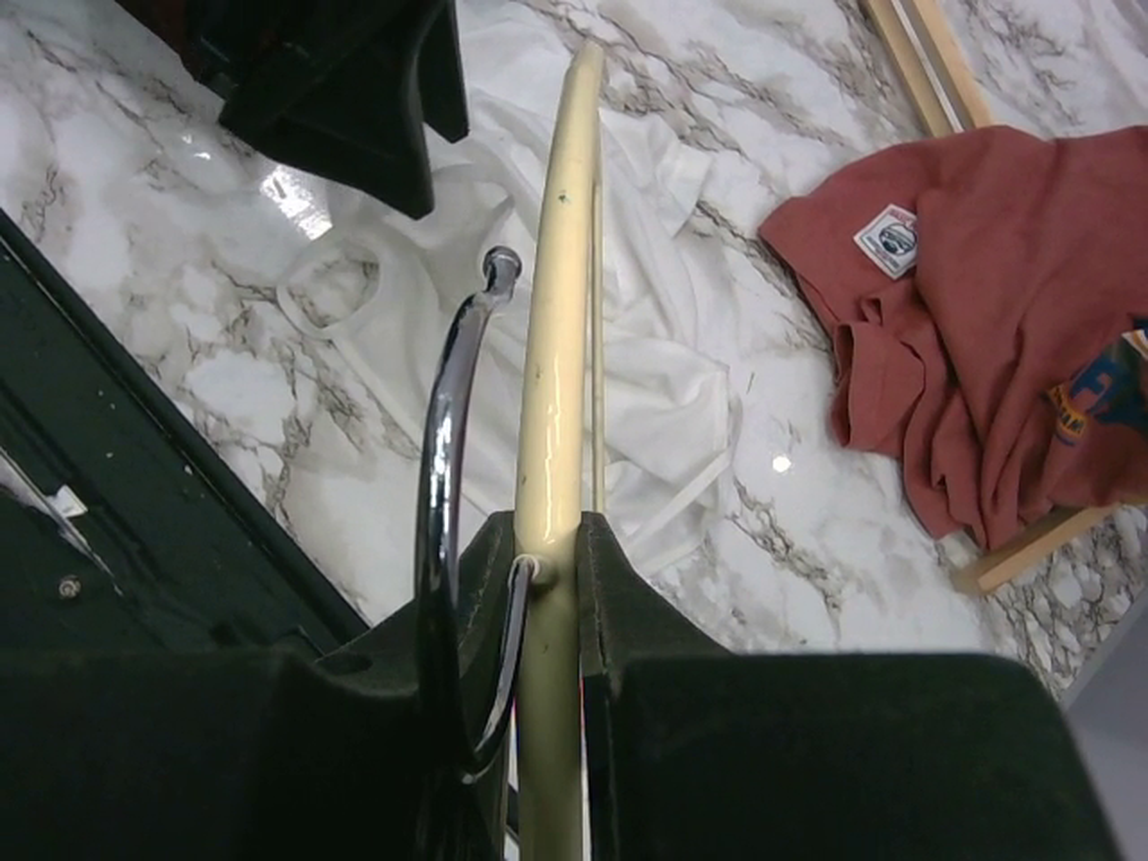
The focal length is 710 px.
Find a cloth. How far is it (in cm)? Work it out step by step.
Pixel: (1017, 228)
Edges: (954, 137), (954, 528)
Apparent span = 528 − 137 = 391 px
True span ≈ 23.9 cm
Distance = focal length × true span ÷ apparent span = 710 × 23.9 ÷ 391 = 43.4 cm
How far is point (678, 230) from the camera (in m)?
0.428
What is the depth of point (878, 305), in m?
0.440
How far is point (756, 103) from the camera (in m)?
0.455
